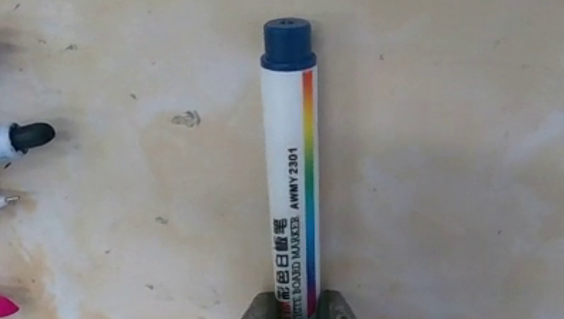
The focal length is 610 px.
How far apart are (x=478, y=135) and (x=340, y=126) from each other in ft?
0.09

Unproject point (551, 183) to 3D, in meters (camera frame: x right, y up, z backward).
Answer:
(0.059, -0.005, -0.130)

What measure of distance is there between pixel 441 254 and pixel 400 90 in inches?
1.63

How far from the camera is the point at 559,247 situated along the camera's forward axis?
13.7 cm

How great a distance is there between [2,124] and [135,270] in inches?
1.70

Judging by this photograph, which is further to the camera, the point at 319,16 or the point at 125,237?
the point at 125,237

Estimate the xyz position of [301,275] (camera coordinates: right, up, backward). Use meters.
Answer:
(0.004, -0.025, -0.133)

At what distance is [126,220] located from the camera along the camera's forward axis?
14.1 centimetres

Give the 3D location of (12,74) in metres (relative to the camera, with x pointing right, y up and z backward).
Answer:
(-0.054, 0.017, -0.128)

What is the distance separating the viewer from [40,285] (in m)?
0.15

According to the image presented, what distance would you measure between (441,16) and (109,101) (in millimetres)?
68

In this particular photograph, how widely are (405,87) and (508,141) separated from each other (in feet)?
0.08

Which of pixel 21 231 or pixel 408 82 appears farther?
pixel 21 231

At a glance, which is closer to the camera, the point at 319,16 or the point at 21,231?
the point at 319,16

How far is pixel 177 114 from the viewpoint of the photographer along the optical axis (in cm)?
12.9

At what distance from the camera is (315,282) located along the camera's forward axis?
13.6 centimetres

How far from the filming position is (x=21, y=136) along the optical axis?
0.12 metres

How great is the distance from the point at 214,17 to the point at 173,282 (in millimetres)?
64

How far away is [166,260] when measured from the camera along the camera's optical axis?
0.14 metres

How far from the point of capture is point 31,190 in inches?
5.47

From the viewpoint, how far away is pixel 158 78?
0.414ft
